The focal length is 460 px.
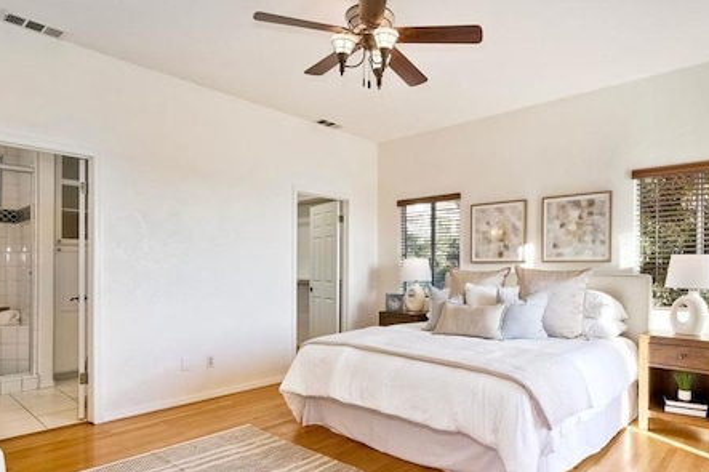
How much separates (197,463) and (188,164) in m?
2.50

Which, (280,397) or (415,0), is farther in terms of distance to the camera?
(280,397)

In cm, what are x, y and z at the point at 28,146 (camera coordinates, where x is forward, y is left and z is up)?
(338, 220, 59)

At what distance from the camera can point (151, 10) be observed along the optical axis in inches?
121

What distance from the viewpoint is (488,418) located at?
6.93 ft

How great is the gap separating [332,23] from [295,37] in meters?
0.31

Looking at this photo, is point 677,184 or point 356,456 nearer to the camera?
point 356,456

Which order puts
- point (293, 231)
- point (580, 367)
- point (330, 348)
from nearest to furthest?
point (580, 367) → point (330, 348) → point (293, 231)

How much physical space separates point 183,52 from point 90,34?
58cm

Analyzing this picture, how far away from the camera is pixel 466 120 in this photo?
4.90m

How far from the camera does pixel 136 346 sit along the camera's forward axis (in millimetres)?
3762

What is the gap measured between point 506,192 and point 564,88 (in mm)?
1066

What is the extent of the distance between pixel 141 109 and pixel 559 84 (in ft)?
11.3

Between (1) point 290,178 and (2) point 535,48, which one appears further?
(1) point 290,178

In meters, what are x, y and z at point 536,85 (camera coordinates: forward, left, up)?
(3.91, -1.57, 1.27)

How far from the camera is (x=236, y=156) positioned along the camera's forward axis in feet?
14.8

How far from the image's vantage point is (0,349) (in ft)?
15.5

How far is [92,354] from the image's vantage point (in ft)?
11.6

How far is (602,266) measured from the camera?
3.78 metres

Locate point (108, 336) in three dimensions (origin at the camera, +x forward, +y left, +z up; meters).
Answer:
(3.60, 1.86, -0.78)

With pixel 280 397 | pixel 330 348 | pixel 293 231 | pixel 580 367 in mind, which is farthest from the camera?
pixel 293 231

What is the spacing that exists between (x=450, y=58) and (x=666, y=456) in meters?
3.07

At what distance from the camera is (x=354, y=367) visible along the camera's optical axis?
2.80 m
